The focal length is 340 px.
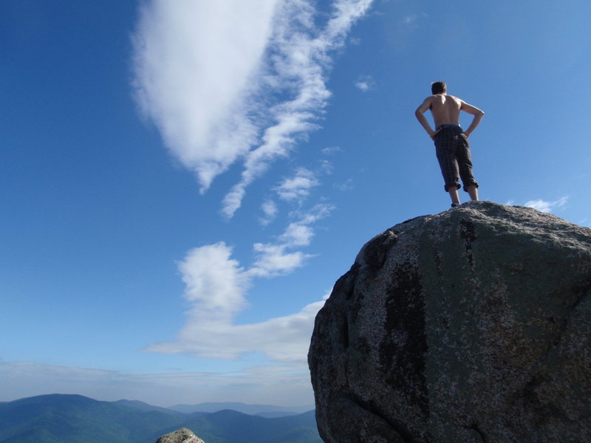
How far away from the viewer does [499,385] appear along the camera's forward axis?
17.7 ft

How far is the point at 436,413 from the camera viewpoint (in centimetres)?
579

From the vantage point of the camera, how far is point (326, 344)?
8.05 m

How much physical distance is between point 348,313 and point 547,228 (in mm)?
4293

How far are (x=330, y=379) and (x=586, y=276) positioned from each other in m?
5.12

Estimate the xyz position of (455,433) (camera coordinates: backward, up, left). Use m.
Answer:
(-5.52, -3.42, -2.57)

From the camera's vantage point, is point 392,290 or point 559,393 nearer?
point 559,393

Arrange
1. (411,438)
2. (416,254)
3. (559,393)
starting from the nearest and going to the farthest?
(559,393) < (411,438) < (416,254)

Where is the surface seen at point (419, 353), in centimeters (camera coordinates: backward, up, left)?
(-630, -242, -228)

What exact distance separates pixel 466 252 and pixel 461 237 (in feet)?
1.12

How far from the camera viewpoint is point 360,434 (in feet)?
20.8

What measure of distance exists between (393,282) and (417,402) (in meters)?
2.26

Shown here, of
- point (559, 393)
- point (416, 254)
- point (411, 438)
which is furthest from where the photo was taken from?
point (416, 254)

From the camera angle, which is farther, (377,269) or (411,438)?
(377,269)

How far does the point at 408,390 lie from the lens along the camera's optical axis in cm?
623

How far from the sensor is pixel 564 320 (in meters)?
5.30

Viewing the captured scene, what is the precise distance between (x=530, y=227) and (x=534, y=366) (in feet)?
8.34

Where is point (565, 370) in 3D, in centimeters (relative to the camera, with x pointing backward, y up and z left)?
(-498, -216, -392)

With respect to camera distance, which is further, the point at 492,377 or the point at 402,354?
the point at 402,354

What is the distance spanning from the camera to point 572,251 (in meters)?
5.73

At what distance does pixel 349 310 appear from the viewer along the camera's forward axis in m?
7.94

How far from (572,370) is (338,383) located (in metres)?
4.12

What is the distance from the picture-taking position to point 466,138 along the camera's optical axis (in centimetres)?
991
